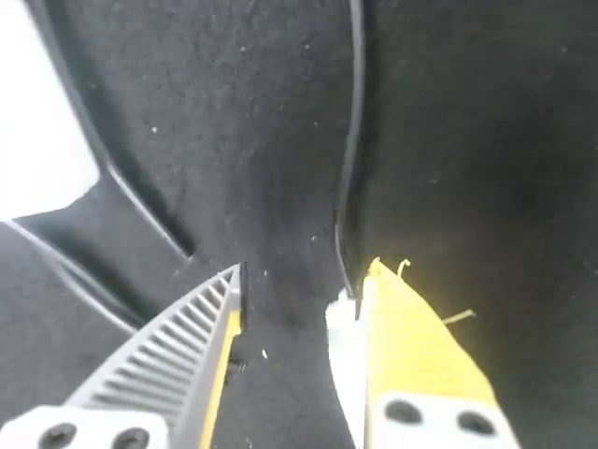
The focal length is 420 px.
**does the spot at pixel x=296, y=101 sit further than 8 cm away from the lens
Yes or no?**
yes

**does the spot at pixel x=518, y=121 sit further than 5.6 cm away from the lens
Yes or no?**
yes

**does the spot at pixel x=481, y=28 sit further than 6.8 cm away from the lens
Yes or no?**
yes

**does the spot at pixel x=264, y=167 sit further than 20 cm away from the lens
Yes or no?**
no

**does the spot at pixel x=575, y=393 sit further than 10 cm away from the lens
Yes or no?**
yes

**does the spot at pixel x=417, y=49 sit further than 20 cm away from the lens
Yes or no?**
no

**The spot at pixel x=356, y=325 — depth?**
14.8 cm

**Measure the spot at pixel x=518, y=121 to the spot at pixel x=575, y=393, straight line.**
11.6 cm

